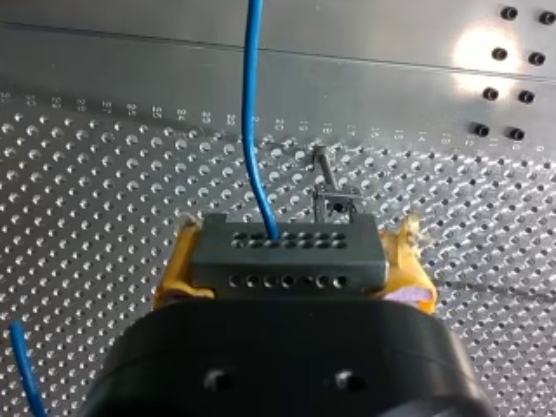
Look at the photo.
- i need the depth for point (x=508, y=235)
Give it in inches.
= 19.3
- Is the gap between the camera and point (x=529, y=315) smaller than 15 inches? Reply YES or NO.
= NO
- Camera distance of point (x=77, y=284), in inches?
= 20.5
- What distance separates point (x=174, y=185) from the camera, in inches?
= 18.9
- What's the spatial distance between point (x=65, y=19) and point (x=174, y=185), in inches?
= 6.3
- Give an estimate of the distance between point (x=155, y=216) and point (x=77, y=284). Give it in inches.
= 4.4
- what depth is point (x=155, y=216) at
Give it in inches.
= 19.3
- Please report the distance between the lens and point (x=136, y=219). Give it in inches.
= 19.4
